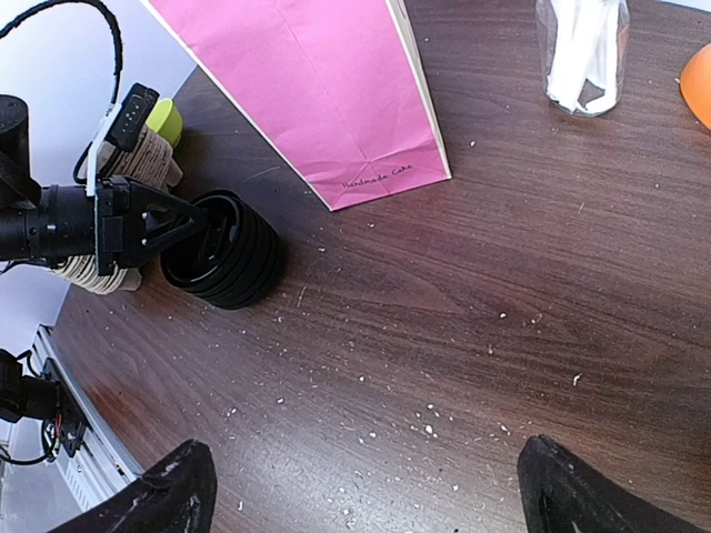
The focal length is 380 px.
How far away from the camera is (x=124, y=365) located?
381mm

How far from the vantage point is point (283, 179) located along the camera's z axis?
0.380 meters

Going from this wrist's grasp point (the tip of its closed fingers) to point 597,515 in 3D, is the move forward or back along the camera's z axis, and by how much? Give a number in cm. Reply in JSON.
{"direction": "back", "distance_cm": 3.7}

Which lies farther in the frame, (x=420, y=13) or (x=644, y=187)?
(x=420, y=13)

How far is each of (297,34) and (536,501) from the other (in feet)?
0.735

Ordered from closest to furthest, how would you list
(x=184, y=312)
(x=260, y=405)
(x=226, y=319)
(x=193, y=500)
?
(x=193, y=500), (x=260, y=405), (x=226, y=319), (x=184, y=312)

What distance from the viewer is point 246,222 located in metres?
0.286

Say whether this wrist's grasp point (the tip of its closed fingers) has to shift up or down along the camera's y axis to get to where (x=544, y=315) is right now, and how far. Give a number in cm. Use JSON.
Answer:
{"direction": "up", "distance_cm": 2.0}

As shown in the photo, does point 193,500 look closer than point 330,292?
Yes

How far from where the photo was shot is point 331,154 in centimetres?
26.1

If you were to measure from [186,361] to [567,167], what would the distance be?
38.8 cm

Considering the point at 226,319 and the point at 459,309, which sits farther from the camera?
the point at 226,319

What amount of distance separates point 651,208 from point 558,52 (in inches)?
5.46

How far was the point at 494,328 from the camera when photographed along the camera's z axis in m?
0.241

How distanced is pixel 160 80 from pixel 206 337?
597 mm

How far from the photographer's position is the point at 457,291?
262mm

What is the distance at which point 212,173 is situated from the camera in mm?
441

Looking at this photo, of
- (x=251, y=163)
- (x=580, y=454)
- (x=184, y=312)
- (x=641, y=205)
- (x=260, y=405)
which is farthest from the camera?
(x=251, y=163)

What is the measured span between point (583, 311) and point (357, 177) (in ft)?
0.634

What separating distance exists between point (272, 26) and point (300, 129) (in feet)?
0.257

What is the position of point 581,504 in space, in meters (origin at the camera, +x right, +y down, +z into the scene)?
(0.048, 0.053, 0.061)

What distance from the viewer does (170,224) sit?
0.982ft

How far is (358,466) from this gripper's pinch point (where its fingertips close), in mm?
172

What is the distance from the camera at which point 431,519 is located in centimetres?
20.6

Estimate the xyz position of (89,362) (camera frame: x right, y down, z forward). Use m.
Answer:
(-0.378, 0.138, 0.418)

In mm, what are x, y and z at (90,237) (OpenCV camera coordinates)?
(-204, -20, 234)

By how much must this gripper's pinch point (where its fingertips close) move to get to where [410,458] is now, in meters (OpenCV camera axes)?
(0.032, 0.076, 0.137)
